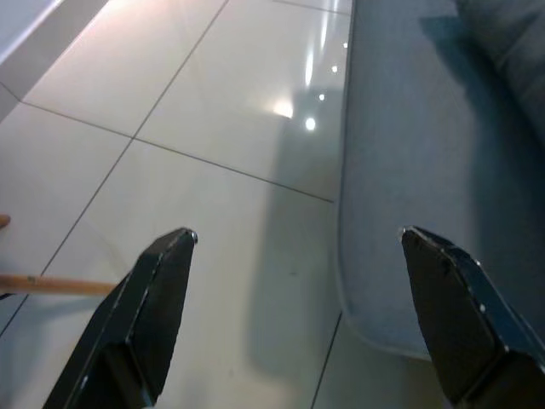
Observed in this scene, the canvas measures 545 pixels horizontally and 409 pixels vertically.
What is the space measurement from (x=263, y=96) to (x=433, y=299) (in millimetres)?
838

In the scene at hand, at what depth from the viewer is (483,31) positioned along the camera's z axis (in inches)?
12.61

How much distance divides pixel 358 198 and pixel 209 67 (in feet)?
2.50

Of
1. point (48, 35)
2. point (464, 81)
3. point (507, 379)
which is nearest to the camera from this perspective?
point (507, 379)

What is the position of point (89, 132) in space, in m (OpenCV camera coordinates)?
(-0.453, -0.169, 0.854)

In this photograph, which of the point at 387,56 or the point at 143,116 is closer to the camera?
the point at 387,56

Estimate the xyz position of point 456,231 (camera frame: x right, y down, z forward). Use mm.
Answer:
(148, 24, 279)

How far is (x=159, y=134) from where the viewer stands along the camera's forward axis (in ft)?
2.75

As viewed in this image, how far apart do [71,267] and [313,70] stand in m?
0.73

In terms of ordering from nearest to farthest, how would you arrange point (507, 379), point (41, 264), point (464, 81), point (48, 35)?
point (507, 379) < point (464, 81) < point (41, 264) < point (48, 35)

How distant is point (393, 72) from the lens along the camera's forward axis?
0.36 metres

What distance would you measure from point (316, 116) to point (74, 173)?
58.4 cm

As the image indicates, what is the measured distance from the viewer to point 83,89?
920 mm

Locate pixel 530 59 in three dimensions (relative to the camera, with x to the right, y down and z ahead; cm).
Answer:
(20.7, -11.4, 27.9)

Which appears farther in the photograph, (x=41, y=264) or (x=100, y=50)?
(x=100, y=50)

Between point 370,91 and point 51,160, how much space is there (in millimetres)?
786

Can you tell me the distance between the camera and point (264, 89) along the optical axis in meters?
0.88

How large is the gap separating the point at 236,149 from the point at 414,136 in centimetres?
54.2

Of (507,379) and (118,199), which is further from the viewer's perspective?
(118,199)

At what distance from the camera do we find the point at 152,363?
0.07m

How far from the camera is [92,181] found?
0.79 m

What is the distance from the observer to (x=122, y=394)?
67 mm

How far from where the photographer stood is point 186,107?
87.1cm
